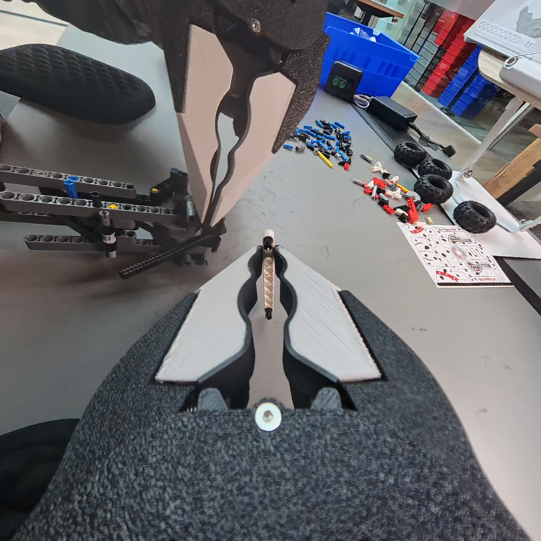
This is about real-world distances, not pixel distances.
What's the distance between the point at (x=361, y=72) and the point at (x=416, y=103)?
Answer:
~4262 mm.
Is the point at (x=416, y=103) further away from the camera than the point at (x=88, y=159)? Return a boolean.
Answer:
True
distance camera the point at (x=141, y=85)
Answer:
~328 mm.
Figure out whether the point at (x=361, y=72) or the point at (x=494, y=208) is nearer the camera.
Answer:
The point at (x=494, y=208).
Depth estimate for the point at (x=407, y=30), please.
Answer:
~4155 mm.
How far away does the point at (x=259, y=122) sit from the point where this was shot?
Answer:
~140 mm.
